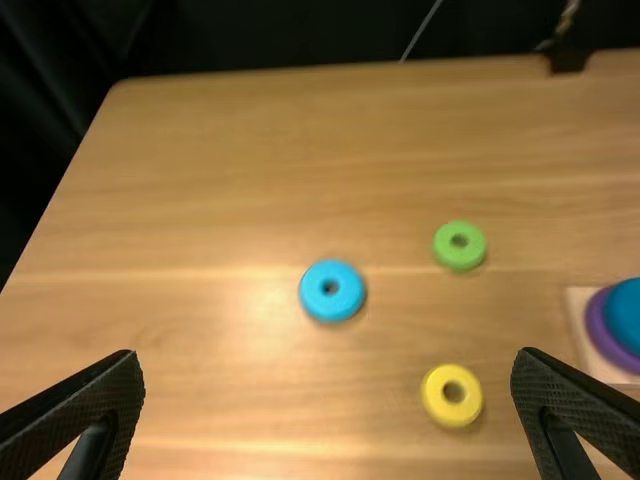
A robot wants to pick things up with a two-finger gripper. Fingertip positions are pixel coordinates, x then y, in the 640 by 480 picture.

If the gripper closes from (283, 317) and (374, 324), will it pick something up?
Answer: No

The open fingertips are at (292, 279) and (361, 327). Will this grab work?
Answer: Yes

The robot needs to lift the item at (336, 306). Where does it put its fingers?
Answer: [[291, 301], [372, 287]]

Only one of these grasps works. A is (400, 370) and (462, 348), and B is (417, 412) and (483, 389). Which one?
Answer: B

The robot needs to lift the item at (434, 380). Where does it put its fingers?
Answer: [[417, 367], [484, 429]]

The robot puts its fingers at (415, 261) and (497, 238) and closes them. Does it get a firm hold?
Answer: Yes

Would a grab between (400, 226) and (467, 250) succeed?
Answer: No

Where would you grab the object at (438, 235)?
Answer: [[422, 238], [493, 262]]

